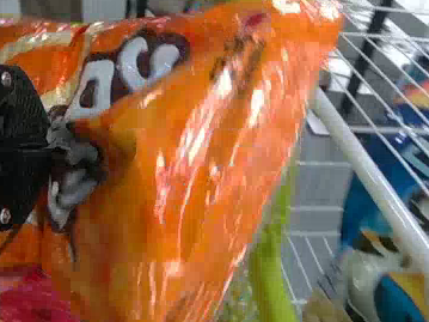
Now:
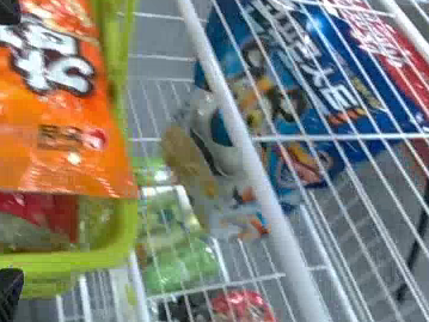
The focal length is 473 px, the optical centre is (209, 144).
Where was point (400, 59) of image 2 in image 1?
out of view
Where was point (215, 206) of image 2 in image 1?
out of view
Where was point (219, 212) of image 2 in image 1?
out of view
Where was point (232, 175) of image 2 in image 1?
out of view
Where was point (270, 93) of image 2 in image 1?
out of view
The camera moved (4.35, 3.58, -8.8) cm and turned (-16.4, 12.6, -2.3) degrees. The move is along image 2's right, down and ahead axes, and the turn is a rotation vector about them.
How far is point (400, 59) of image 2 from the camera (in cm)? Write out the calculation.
Same point in image 1: out of view, so can't triangulate
Depth by eye ≈ 46.7 cm
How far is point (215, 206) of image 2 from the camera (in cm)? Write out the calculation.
Same point in image 1: out of view, so can't triangulate
Depth by eye ≈ 54.0 cm
